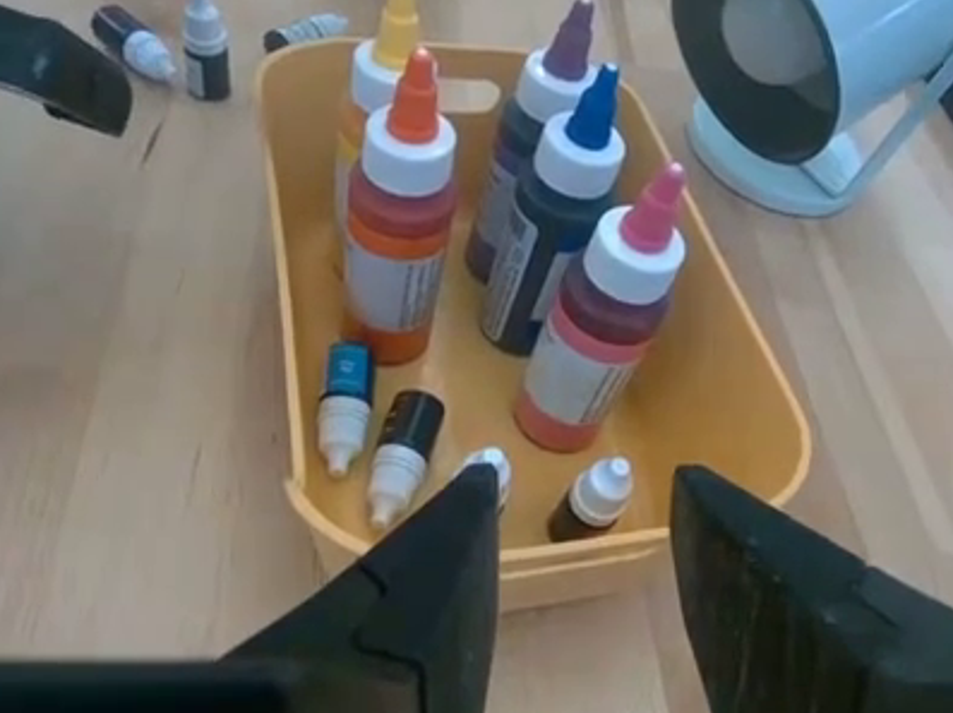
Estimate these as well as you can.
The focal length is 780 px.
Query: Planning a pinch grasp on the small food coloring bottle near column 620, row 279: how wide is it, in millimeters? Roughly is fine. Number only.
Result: 33
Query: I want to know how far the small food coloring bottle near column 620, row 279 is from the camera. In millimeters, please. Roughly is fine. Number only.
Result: 228
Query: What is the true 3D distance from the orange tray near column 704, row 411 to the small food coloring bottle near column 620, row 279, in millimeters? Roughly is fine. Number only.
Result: 64
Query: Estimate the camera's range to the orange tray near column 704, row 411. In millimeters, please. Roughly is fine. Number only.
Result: 266
